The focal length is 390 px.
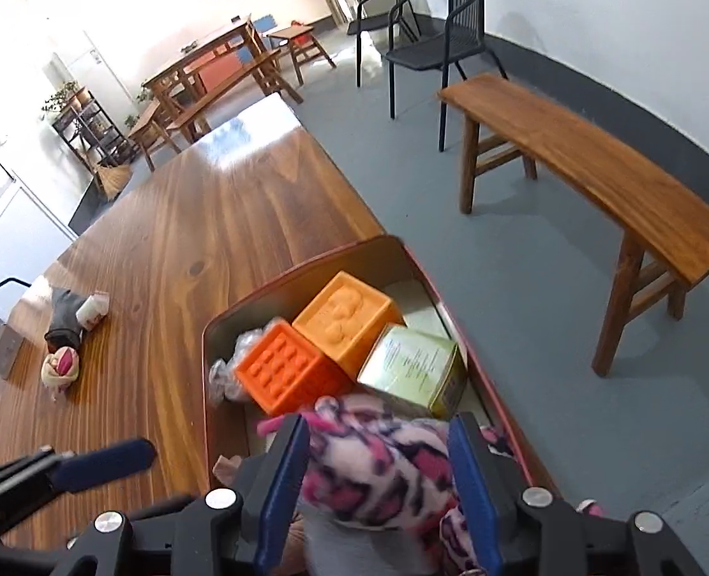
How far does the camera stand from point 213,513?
0.07 m

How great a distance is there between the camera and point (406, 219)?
1509 millimetres

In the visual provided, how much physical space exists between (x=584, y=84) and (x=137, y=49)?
170.33 inches

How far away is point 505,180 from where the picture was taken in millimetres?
1446

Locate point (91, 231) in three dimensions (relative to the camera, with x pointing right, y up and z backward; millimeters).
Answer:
(-626, 148, -777)

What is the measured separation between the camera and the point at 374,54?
286.6 centimetres

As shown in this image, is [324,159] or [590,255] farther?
[590,255]

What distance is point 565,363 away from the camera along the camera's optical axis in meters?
0.95

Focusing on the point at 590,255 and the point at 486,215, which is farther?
the point at 486,215

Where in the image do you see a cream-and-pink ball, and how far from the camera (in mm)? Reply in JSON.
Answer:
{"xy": [60, 367], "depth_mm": 426}

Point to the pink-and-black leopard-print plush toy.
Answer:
(385, 471)

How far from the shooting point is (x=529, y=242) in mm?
1234

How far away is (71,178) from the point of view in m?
2.94

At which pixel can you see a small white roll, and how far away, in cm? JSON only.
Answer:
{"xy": [97, 310], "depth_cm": 48.2}

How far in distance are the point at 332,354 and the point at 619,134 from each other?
170.7 cm

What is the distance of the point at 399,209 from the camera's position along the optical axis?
1.56m

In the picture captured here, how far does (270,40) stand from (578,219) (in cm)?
346.9

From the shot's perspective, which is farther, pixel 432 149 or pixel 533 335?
pixel 432 149

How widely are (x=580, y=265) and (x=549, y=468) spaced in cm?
64.7

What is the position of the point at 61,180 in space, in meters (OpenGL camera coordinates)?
(-2.716, 1.067, -2.793)
